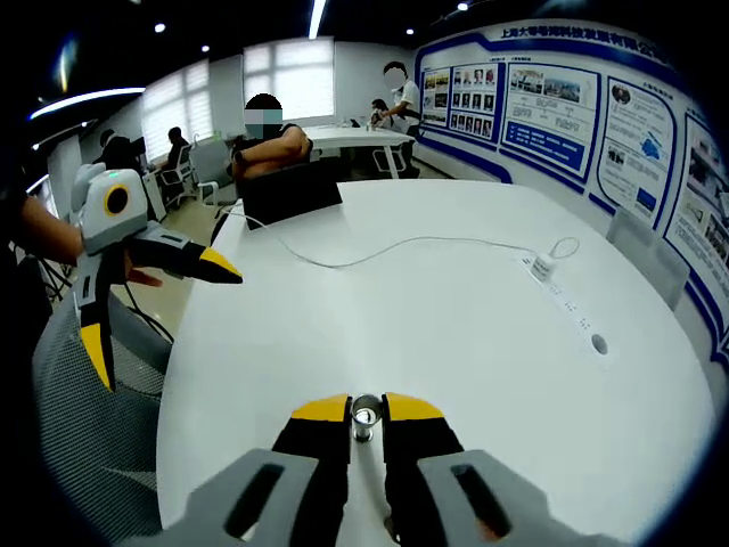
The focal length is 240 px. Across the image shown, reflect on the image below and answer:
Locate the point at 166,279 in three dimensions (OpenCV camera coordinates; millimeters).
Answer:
(-1729, -20, 1525)

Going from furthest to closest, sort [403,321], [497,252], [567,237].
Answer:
[567,237]
[497,252]
[403,321]

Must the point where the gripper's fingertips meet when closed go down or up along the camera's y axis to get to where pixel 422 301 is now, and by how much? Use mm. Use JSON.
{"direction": "up", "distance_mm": 37}

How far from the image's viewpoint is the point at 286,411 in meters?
0.193

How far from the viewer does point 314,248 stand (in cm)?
40.0

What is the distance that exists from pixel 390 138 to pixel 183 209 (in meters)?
3.160

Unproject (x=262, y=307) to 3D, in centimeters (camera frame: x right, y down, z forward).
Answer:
(-13.9, 3.3, 29.4)

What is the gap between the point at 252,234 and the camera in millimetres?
445

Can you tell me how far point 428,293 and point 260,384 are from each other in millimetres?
237

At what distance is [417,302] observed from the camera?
305 millimetres

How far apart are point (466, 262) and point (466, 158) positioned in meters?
3.191

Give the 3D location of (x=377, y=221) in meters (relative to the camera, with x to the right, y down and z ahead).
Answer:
(0.019, -0.123, 0.477)

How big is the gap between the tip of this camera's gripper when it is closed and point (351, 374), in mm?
109

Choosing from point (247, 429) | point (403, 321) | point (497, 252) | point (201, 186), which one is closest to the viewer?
point (247, 429)

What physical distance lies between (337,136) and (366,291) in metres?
1.947

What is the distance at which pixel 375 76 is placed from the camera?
3.185m

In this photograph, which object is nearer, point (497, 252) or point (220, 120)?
point (497, 252)

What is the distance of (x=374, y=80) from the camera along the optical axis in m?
3.226

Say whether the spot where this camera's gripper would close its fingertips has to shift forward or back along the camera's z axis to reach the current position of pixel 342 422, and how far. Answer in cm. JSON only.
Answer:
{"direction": "back", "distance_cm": 5.0}

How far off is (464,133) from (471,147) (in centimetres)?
24.9

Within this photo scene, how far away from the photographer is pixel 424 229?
17.97 inches

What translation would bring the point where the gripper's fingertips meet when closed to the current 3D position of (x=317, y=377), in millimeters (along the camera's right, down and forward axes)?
(-55, 34, 98)

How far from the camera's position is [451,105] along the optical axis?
8.694ft

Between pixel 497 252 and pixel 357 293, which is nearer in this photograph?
pixel 357 293

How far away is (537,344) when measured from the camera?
0.246 metres

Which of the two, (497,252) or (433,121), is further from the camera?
(433,121)

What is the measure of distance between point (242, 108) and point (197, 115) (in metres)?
0.913
